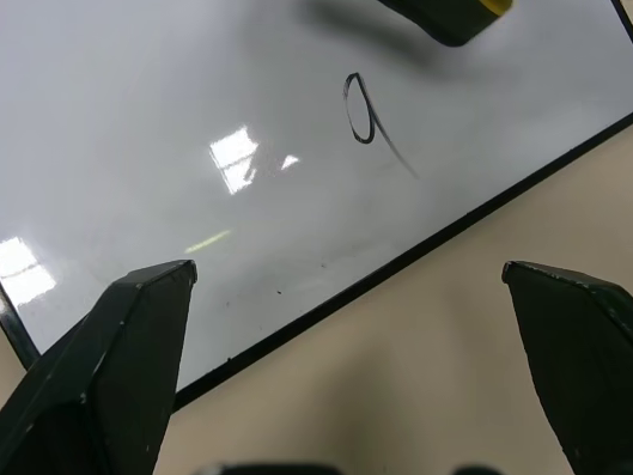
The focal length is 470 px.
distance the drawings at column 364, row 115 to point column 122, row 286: 4.6in
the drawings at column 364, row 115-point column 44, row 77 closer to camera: point column 44, row 77
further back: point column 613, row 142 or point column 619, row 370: point column 613, row 142
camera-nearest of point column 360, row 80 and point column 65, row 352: point column 65, row 352
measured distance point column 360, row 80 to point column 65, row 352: 5.5in
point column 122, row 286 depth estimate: 3.1in
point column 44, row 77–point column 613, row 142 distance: 8.7in
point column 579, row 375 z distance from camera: 3.0in
